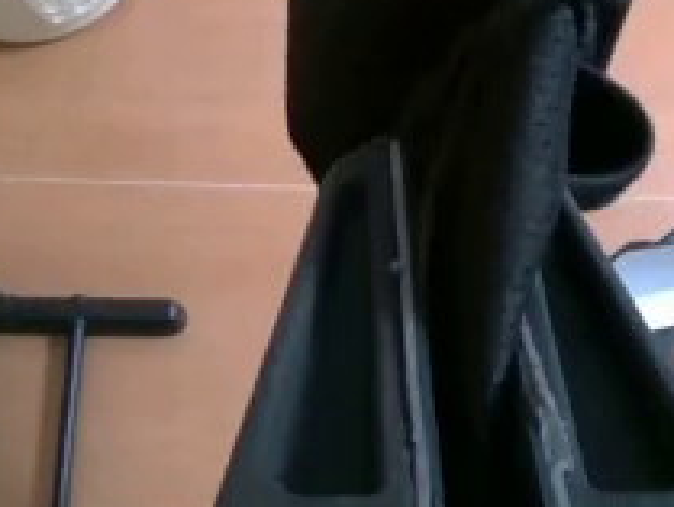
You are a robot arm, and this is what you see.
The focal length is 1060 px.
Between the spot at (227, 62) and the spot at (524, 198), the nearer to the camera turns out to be the spot at (524, 198).
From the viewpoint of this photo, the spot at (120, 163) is 1.33 metres away.
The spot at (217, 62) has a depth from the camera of 1.36 metres.
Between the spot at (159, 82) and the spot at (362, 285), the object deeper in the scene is the spot at (159, 82).
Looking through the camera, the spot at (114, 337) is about 1.26 metres away.
